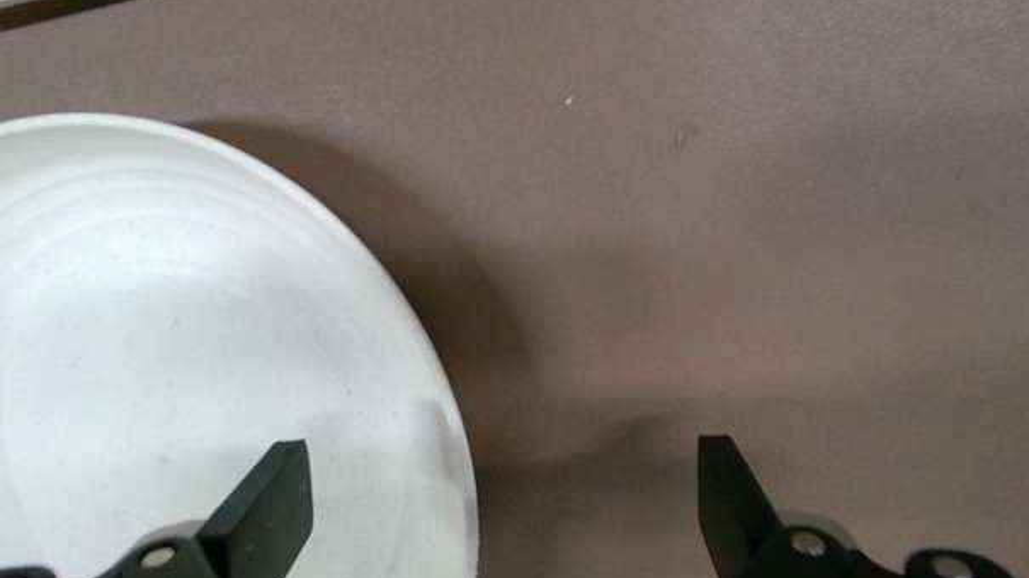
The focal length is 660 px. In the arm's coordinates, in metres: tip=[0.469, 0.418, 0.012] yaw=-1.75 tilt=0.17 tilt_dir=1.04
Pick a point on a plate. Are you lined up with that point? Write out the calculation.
Plate: at (194, 317)
Going straight down, the gripper lands at: (513, 433)
Gap right in the picture ≈ -0.087 m
Gap up in the picture ≈ 0.031 m
Picture right, in the arm's axes = (cos(yaw), sin(yaw)) = (cos(-1.75), sin(-1.75)) = (-0.178, -0.984)
Picture up, in the arm's axes = (-sin(yaw), cos(yaw)) = (0.984, -0.178)
Move = gap right * picture right + gap up * picture up = -0.087 * (-0.178, -0.984) + 0.031 * (0.984, -0.178) = (0.046, 0.080) m
New position = tip + move = (0.469, 0.418) + (0.046, 0.080) = (0.515, 0.498) m
Length of the move = sqrt(0.046^2 + 0.080^2) = 0.092 m
Lined up (within 0.02 m)? 0.092 >= 0.02, so no
